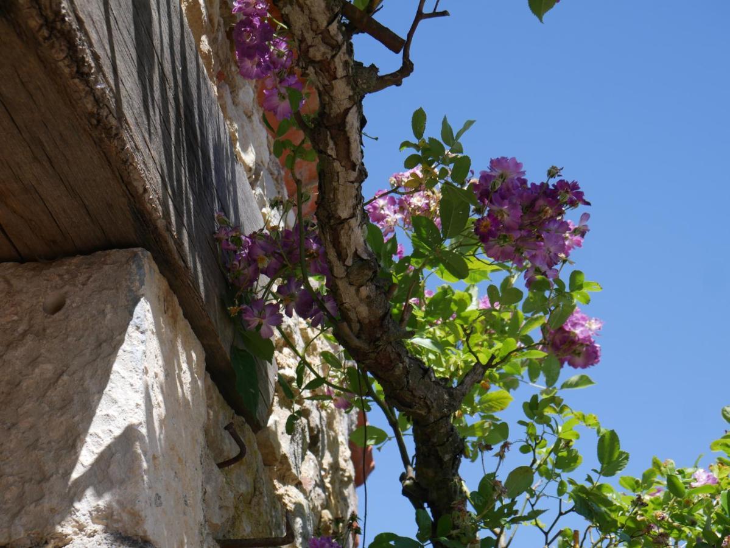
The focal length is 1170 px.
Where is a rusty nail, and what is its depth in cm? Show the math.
Location: (238, 443)
Edges: (232, 422), (233, 464)
Apparent size = sqrt((233 - 232)**2 + (464 - 422)**2) = 42 px
Actual size ~ 4.1 cm
Distance = focal length * actual size / apparent size = 1170 * 4.1 / 42 = 114.2 cm
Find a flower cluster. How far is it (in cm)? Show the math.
Location: (275, 268)
Edges: (217, 220), (325, 319)
Apparent size = sqrt((325 - 217)**2 + (319 - 220)**2) = 147 px
Actual size ~ 15.7 cm
Distance = focal length * actual size / apparent size = 1170 * 15.7 / 147 = 125.0 cm
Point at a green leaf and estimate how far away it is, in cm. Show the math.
Location: (245, 377)
Edges: (238, 348), (254, 414)
Apparent size = sqrt((254 - 238)**2 + (414 - 348)**2) = 68 px
Actual size ~ 7.0 cm
Distance = focal length * actual size / apparent size = 1170 * 7.0 / 68 = 120.4 cm
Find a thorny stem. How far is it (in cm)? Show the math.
Location: (394, 428)
Edges: (371, 385), (413, 473)
Apparent size = sqrt((413 - 371)**2 + (473 - 385)**2) = 98 px
Actual size ~ 12.2 cm
Distance = focal length * actual size / apparent size = 1170 * 12.2 / 98 = 145.7 cm
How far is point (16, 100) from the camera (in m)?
0.91
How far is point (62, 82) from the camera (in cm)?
90.4
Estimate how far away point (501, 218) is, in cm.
129.1
